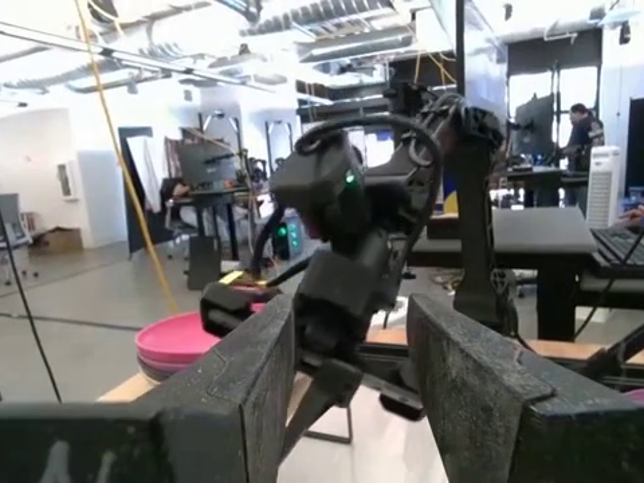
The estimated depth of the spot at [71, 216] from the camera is 18.7 ft.
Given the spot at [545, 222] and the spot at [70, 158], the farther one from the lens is the spot at [70, 158].
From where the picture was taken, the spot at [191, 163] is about 14.1 ft away.
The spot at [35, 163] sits 18.3 ft from the camera.
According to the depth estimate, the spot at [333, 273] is 1.0 ft from the camera.
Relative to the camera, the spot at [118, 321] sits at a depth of 11.3 ft.
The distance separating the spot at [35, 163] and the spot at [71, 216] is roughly 2.7 ft.
